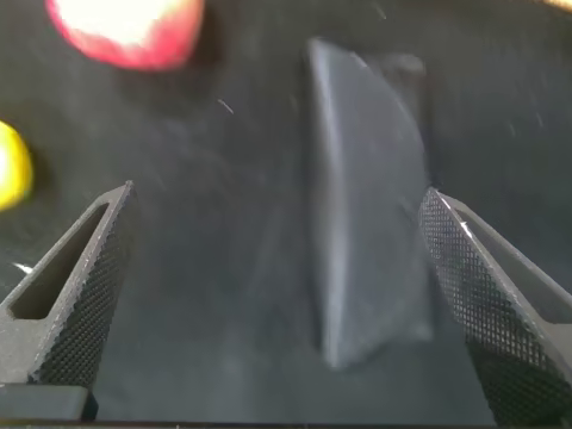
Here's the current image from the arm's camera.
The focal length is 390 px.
Seen from the camera, the spot at pixel <429, 277> lies at a depth of 9.8 inches.
The segment joining the spot at pixel <429, 277> and the spot at pixel <37, 319> has a length of 8.7 inches.
From the viewpoint of this photo, the spot at pixel <219, 182> is 9.4 inches away.
